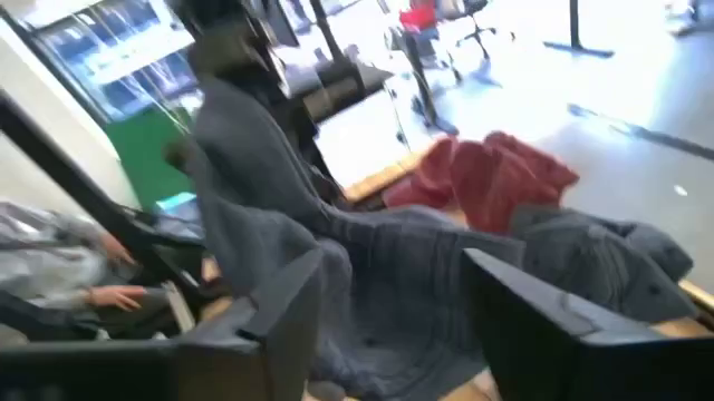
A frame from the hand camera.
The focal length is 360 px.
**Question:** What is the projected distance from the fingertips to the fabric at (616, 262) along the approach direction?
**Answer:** 23.5 cm.

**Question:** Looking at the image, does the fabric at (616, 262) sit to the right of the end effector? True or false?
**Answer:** True.

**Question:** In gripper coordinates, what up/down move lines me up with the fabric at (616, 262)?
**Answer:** Down by 13.6 cm.

